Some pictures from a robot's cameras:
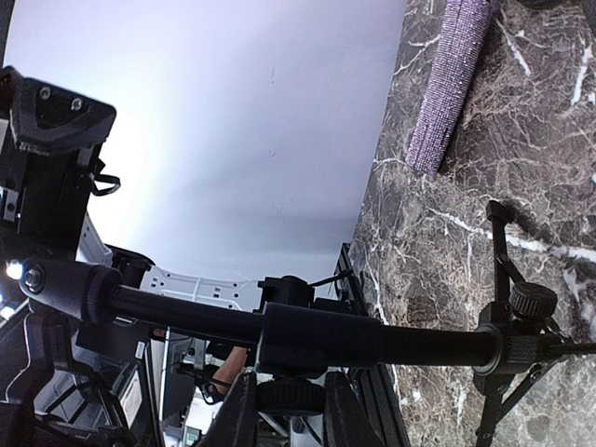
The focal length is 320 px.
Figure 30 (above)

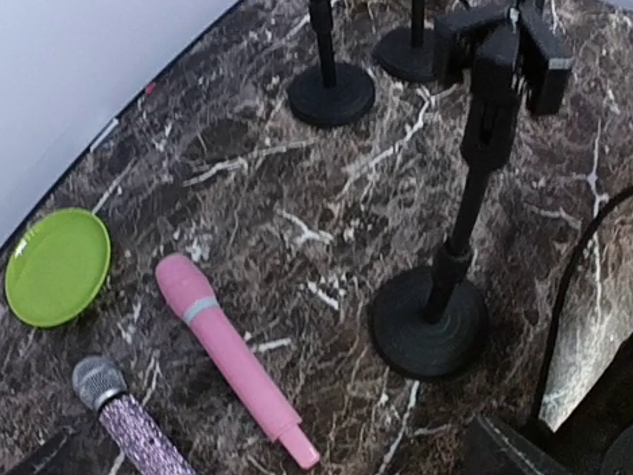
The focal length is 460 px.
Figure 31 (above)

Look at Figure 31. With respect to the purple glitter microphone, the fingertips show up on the right side of the frame.
